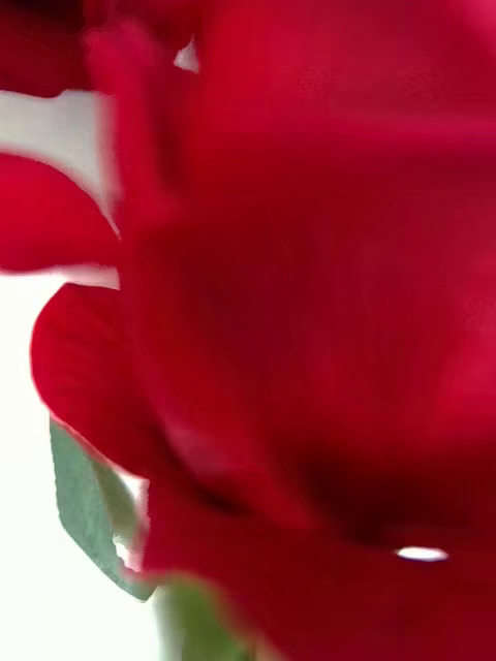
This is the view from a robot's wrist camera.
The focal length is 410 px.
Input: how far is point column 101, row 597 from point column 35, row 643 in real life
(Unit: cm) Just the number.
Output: 3.6
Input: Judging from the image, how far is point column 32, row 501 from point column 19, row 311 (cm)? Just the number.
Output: 5.5
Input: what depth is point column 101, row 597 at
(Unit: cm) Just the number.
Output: 12.2
